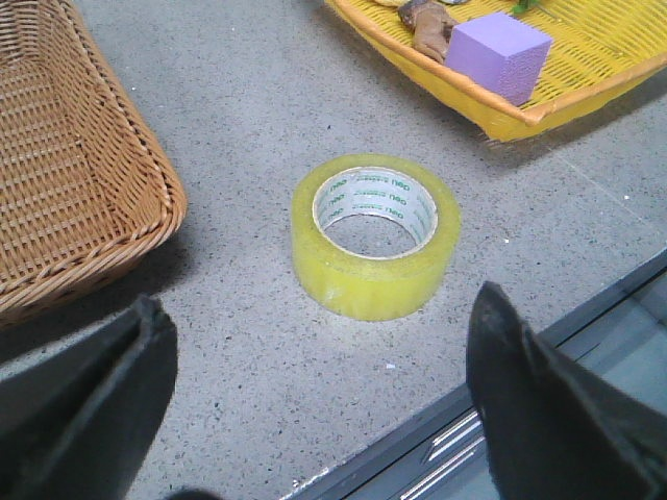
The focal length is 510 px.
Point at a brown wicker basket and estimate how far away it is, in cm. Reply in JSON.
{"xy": [94, 197], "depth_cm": 37.1}
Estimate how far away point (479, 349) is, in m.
0.10
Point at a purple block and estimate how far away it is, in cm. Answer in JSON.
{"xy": [496, 49], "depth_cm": 40.7}
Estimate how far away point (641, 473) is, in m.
0.06
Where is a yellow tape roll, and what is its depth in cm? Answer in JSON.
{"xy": [371, 289], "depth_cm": 30.4}
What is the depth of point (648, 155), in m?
0.45
